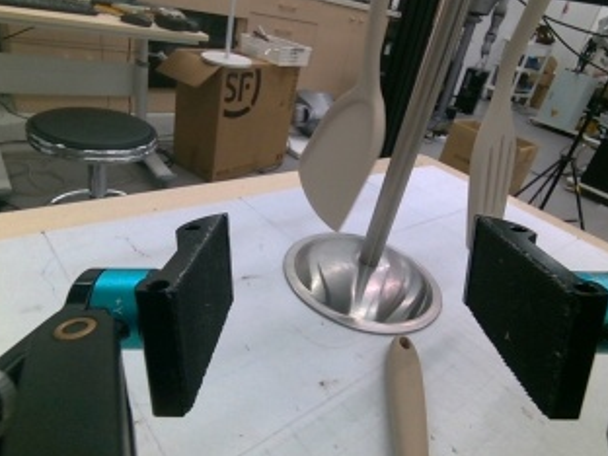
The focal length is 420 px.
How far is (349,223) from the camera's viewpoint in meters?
0.489

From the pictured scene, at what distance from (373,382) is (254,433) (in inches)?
3.57

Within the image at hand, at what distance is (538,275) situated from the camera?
2.89 inches

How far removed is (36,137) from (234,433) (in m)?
1.067

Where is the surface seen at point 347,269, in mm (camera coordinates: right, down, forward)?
(40, 38, 391)

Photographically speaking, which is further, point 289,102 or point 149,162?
point 289,102

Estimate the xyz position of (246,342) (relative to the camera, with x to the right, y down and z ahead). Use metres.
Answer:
(-0.041, 0.081, 0.302)

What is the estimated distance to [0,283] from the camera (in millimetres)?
304

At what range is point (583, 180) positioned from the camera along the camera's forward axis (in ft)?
9.316

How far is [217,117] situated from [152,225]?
1451 mm

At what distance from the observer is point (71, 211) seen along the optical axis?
0.420 metres

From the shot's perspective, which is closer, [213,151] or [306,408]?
[306,408]

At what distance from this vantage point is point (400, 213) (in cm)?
53.9

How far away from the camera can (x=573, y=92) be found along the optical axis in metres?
4.051

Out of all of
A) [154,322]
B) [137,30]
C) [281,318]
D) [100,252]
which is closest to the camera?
[154,322]

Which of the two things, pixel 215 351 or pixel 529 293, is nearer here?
pixel 529 293

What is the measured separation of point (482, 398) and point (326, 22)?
3103mm

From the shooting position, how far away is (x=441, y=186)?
0.653m

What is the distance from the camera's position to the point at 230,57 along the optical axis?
1758 mm

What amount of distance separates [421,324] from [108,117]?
1.160m

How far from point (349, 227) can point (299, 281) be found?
0.450 feet

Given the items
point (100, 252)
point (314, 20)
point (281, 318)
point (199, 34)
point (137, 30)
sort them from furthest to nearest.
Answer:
point (314, 20) → point (199, 34) → point (137, 30) → point (100, 252) → point (281, 318)

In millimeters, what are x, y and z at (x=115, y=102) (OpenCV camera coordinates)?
(-873, -584, 1966)
